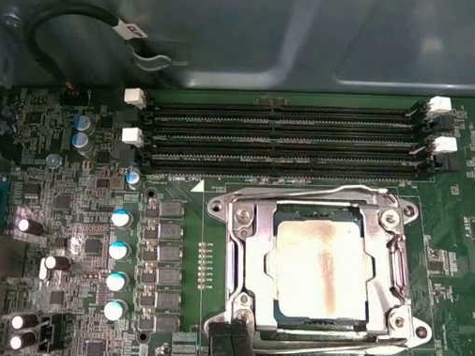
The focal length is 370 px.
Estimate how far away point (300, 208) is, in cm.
18.1
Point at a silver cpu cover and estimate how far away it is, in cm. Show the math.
Pixel: (317, 282)
Edge pixels: (318, 351), (319, 189)
Size in pixels = √((319 - 318)² + (351 - 189)²) = 162 px
True size ≈ 7.3 cm
Distance from the camera = focal length × true size / size in pixels = 370 × 7.3 / 162 = 16.7 cm
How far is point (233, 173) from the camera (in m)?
0.183
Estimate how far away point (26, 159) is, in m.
0.185
